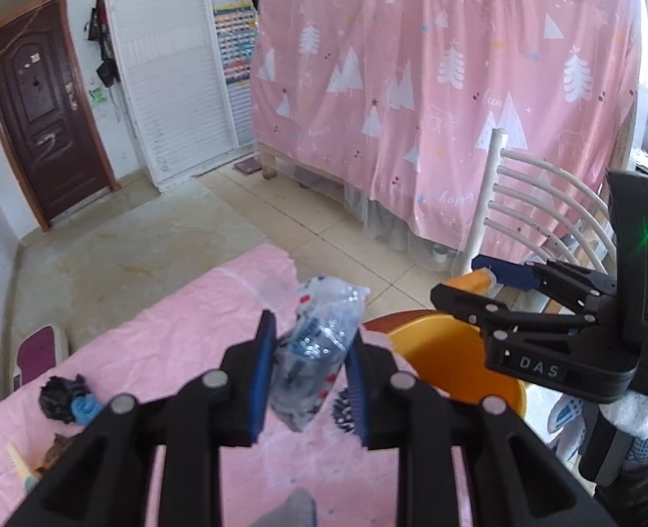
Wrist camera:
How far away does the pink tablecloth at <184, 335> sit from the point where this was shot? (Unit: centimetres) The estimated depth of the pink tablecloth at <184, 335> from the camera is 28.2 centimetres.
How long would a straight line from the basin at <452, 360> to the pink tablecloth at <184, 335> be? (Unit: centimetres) The estimated distance from the pink tablecloth at <184, 335> to the basin at <452, 360> is 39.9 centimetres.
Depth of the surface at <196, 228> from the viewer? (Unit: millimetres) Looking through the camera, the surface at <196, 228> is about 1732 millimetres away.
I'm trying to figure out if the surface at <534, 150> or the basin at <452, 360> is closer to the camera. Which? Comparing the surface at <534, 150> and the basin at <452, 360>, the smaller distance from the camera belongs to the basin at <452, 360>.
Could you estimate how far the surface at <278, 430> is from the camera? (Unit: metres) Measured from the camera, the surface at <278, 430> is 0.214 metres away.
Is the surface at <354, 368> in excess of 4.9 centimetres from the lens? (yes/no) Yes.
